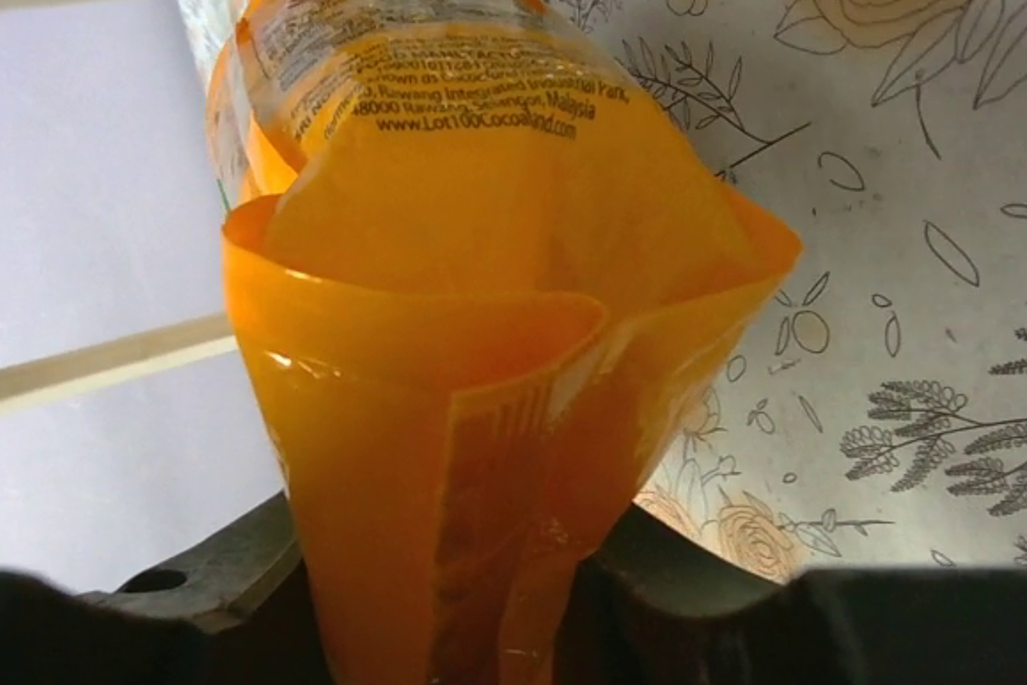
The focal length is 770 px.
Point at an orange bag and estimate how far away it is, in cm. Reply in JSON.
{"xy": [501, 272], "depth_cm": 7.3}
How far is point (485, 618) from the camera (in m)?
0.085
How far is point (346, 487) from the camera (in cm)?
7.7
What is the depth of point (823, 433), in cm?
16.1
